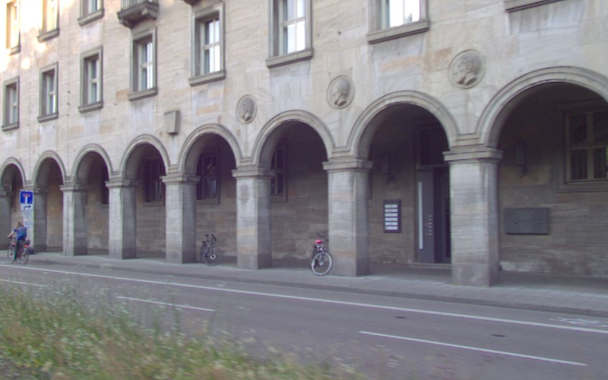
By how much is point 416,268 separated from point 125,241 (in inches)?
456

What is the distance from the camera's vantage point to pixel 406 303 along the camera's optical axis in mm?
12593

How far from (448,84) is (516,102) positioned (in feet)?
5.33

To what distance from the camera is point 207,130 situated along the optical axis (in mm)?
20259

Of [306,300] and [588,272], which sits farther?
[588,272]

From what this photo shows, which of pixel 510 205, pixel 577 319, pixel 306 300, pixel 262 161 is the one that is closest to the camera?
pixel 577 319

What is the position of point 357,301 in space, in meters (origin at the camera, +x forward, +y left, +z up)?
(12.82, -1.12, -2.32)

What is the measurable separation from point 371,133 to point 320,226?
549cm

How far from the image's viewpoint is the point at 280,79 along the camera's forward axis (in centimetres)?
1843

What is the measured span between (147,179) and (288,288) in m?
14.7

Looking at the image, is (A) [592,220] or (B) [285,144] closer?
(A) [592,220]

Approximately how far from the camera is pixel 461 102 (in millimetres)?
15041

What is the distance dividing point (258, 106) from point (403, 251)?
6.56m

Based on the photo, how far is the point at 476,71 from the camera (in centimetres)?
1483

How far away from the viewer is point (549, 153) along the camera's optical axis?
1714cm

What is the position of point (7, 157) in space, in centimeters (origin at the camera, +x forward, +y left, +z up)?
(2914, 1542, 163)

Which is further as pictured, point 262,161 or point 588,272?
point 262,161

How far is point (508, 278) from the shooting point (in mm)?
15837

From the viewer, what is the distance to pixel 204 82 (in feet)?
67.0

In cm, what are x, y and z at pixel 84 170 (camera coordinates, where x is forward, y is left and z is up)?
(2564, 990, 84)

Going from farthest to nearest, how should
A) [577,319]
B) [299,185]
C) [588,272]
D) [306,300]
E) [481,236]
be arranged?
[299,185]
[588,272]
[481,236]
[306,300]
[577,319]

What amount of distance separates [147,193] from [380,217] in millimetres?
12562

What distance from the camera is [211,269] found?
63.0 feet
